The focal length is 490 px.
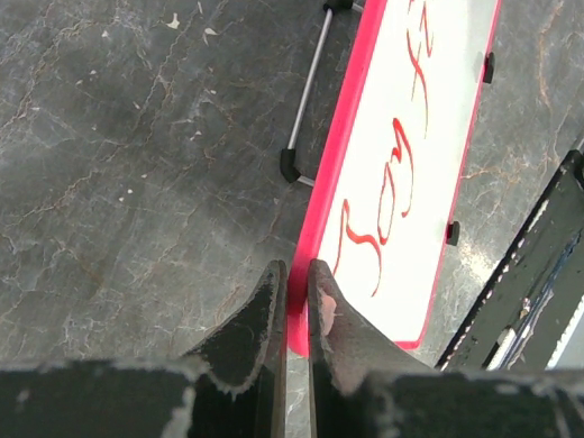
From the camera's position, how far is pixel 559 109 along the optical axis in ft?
1.674

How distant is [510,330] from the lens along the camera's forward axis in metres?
0.471

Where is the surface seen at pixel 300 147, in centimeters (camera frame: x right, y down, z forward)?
(0.7, -5.4, 36.9)

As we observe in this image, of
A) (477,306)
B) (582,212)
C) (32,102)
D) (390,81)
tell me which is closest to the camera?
(390,81)

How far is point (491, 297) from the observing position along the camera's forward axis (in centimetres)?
46.0

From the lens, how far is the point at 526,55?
0.487m

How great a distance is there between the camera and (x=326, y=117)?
0.379 metres

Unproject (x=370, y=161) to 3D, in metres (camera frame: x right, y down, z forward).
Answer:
(0.028, -0.021, 0.175)

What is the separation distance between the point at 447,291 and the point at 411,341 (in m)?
0.108

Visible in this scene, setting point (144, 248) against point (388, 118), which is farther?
point (144, 248)

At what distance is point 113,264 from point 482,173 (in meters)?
0.336

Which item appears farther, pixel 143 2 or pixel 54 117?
pixel 143 2

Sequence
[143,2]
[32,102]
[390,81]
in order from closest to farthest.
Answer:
[390,81] → [32,102] → [143,2]

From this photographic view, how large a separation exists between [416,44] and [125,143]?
0.195m

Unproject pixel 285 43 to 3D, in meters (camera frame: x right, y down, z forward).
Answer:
(-0.005, -0.133, 0.363)

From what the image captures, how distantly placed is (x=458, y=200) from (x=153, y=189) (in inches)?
10.77

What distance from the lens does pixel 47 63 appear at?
292mm

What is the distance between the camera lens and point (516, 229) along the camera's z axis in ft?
1.571

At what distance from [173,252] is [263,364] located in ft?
0.860

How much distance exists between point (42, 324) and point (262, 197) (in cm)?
16.2

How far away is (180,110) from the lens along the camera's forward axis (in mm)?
328

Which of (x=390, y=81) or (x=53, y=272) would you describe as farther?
(x=53, y=272)

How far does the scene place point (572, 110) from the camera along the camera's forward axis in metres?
0.521
